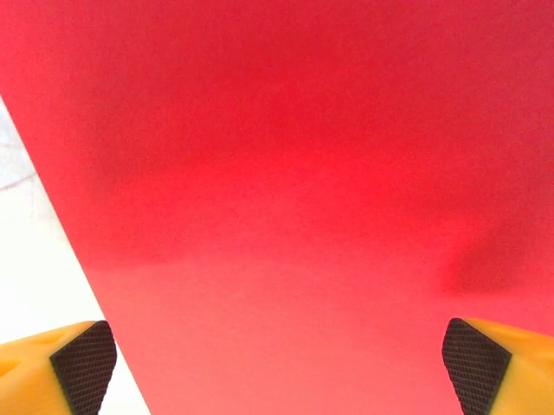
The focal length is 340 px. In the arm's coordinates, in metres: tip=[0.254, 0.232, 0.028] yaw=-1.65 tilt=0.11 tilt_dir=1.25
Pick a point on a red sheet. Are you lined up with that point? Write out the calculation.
Red sheet: pixel (294, 165)
Spot straight below the gripper: (284, 293)
Offset right in the image ~ 0.003 m
Offset up in the image ~ 0.043 m
Image right, in the arm's axes = (cos(yaw), sin(yaw)) = (cos(-1.65), sin(-1.65)) = (-0.079, -0.997)
Image up, in the arm's axes = (-sin(yaw), cos(yaw)) = (0.997, -0.079)
Move = offset right * image right + offset up * image up = 0.003 * (-0.079, -0.997) + 0.043 * (0.997, -0.079) = (0.043, -0.006) m
Target = tip + move = (0.254, 0.232) + (0.043, -0.006) = (0.297, 0.226) m
Length of the move = sqrt(0.043**2 + (-0.006)**2) = 0.043 m
Lined up (within 0.02 m)? 0.043 >= 0.02, so no
